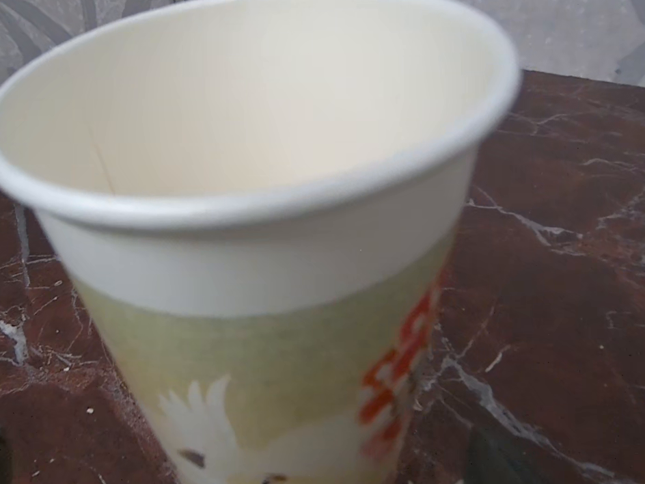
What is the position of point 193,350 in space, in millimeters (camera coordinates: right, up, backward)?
(-18, -14, -64)

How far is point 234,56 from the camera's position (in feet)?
0.370

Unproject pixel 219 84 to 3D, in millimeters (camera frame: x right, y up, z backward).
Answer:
(-27, 39, -115)

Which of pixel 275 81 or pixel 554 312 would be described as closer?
pixel 275 81

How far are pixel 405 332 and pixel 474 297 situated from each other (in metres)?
0.202

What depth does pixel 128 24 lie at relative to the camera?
98 millimetres

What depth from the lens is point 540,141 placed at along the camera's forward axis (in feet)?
1.252

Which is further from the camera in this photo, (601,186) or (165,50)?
(601,186)

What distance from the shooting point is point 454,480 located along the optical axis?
0.665ft

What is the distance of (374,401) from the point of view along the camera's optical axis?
86mm

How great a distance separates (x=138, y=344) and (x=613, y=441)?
0.691 feet

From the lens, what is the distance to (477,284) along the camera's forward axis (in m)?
0.276

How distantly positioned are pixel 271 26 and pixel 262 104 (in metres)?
0.019

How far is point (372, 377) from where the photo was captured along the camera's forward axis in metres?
0.080

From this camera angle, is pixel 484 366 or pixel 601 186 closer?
pixel 484 366

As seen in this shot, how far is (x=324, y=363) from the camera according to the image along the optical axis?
70 millimetres

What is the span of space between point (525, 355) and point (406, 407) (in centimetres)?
16.2

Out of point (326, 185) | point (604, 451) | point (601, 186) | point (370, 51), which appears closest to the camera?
point (326, 185)

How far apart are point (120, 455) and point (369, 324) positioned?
183 millimetres

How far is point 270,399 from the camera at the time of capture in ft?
0.242

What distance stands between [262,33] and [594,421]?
201mm

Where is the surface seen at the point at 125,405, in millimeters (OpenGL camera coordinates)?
(-96, -74, -219)

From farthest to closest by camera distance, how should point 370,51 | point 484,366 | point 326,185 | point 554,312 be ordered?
point 554,312
point 484,366
point 370,51
point 326,185
